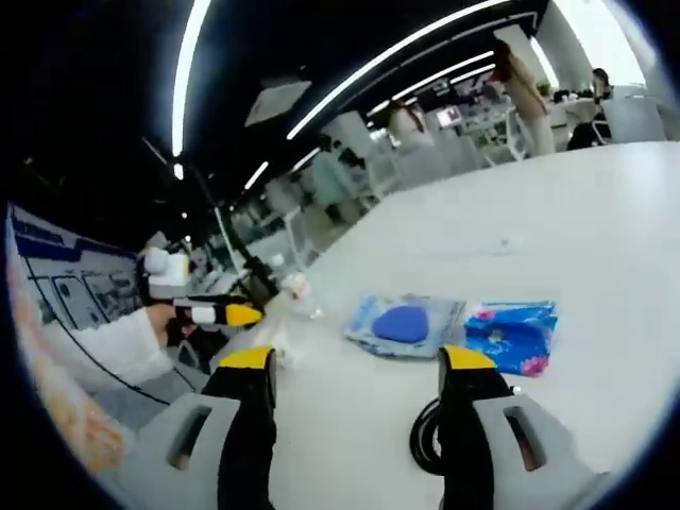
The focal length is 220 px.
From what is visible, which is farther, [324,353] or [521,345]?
[324,353]

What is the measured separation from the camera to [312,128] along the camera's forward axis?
4481 millimetres

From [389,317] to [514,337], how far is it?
22.3 cm

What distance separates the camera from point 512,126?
1.557 m

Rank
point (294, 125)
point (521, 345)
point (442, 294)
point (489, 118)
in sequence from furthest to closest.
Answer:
point (294, 125), point (489, 118), point (442, 294), point (521, 345)

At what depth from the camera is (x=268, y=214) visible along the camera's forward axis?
484.6cm

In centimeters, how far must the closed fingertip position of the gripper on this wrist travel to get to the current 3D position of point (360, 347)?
26.9

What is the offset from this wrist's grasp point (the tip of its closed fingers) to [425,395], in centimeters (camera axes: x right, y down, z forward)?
(8.1, 13.0, 10.1)

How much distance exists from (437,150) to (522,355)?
1.073 metres

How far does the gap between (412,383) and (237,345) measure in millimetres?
579

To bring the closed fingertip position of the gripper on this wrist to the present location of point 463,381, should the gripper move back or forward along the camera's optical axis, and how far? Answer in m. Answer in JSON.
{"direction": "back", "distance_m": 0.058}

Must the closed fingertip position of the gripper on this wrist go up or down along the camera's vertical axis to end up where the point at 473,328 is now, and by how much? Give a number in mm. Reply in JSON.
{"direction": "down", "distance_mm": 49}

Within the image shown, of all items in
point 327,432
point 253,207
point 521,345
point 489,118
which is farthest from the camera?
point 253,207

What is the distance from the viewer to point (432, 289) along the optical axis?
15.85 inches

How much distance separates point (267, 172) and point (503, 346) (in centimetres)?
525.5

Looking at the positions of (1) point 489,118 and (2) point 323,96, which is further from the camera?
(2) point 323,96

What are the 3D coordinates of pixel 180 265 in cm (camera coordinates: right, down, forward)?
(-25.5, 2.5, 26.1)

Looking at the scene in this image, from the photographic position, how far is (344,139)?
4012 millimetres

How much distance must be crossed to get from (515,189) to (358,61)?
13.285 ft

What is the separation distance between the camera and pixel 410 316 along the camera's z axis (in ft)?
1.181

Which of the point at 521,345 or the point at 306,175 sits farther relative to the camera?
the point at 306,175

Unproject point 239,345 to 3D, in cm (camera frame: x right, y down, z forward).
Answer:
(-35.4, 30.6, 59.5)

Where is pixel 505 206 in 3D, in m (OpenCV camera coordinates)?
(0.406, -0.111, 0.491)

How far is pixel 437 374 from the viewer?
24.8 centimetres

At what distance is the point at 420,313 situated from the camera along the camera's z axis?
0.352 metres

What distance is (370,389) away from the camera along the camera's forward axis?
0.280 m

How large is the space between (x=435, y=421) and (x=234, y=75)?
3.304m
